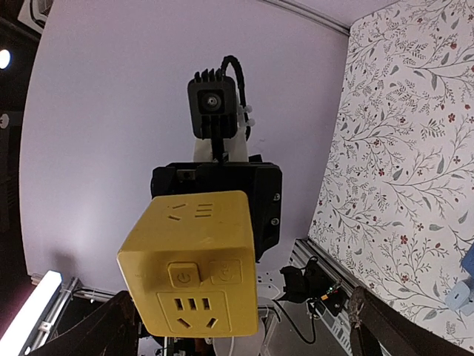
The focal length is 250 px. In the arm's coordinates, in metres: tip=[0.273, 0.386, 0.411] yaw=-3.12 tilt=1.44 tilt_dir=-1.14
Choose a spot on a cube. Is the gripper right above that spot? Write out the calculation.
Cube: at (194, 263)
Going straight down, the gripper lands: right of the image
Gap right in the image ~ 0.004 m
Gap up in the image ~ 0.016 m
Image right, in the arm's axes = (cos(yaw), sin(yaw)) = (cos(-3.12), sin(-3.12)) = (-1.000, -0.022)
Image up, in the arm's axes = (-sin(yaw), cos(yaw)) = (0.022, -1.000)
Move = gap right * image right + gap up * image up = 0.004 * (-1.000, -0.022) + 0.016 * (0.022, -1.000) = (-0.004, -0.016) m
Target = tip + move = (0.273, 0.386) + (-0.004, -0.016) = (0.269, 0.370) m
Length of the move = sqrt((-0.004)**2 + (-0.016)**2) = 0.016 m
Lined up (within 0.02 m)? 0.016 < 0.02, so yes
